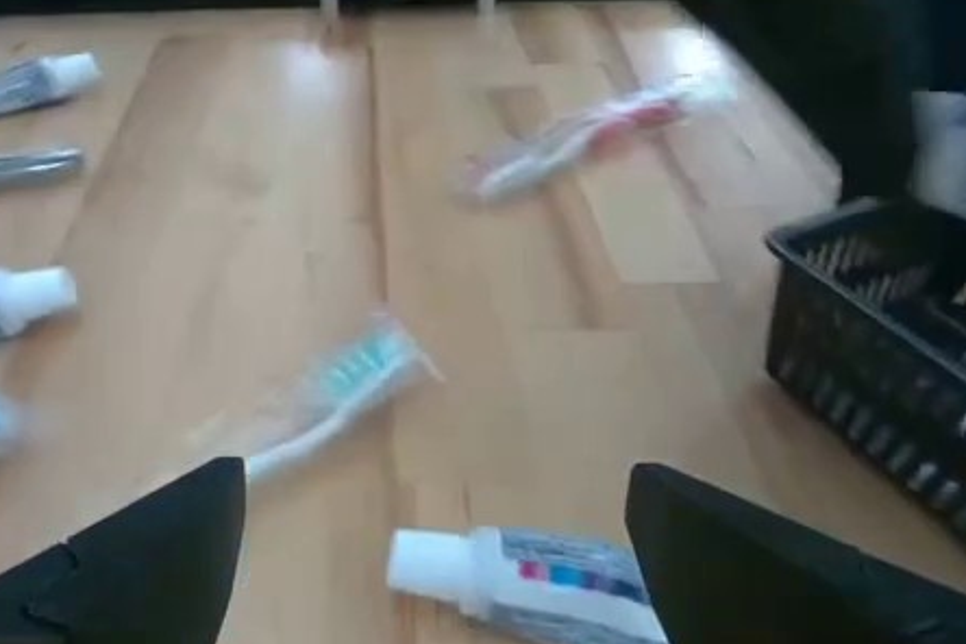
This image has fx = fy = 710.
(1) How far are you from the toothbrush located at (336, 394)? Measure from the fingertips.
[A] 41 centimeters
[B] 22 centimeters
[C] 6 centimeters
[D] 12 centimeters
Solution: [D] 12 centimeters
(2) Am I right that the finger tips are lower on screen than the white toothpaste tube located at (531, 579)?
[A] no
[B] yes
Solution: [A] no
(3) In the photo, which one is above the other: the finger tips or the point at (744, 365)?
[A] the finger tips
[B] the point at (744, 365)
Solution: [B] the point at (744, 365)
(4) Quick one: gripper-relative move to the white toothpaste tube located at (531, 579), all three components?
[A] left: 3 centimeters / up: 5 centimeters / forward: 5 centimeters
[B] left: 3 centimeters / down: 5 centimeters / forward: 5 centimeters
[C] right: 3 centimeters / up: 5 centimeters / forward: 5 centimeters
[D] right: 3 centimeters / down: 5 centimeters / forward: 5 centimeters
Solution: [D] right: 3 centimeters / down: 5 centimeters / forward: 5 centimeters
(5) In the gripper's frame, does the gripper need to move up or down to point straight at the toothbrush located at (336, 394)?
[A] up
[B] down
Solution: [B] down
